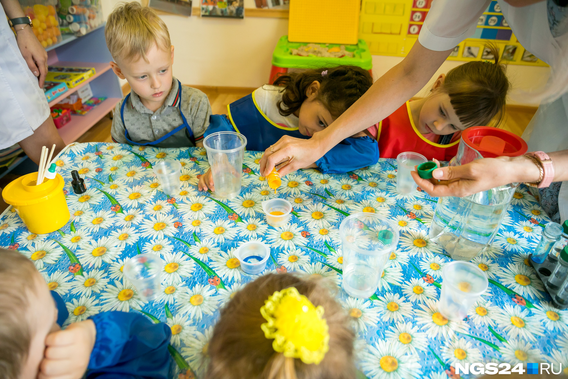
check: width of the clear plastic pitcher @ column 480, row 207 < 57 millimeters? No.
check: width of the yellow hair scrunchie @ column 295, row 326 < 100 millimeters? Yes.
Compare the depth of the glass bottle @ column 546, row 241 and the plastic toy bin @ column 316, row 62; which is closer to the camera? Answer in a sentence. Out of the glass bottle @ column 546, row 241 and the plastic toy bin @ column 316, row 62, closest to the camera is the glass bottle.
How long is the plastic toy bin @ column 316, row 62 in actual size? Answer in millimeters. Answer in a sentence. At its longest, the plastic toy bin @ column 316, row 62 measures roughly 444 millimeters.
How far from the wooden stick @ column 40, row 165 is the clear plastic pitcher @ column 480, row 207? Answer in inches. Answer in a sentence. The vector from the clear plastic pitcher @ column 480, row 207 to the wooden stick @ column 40, row 165 has a length of 29 inches.
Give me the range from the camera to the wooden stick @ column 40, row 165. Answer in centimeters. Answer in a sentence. Looking through the camera, the wooden stick @ column 40, row 165 is about 70 centimeters away.
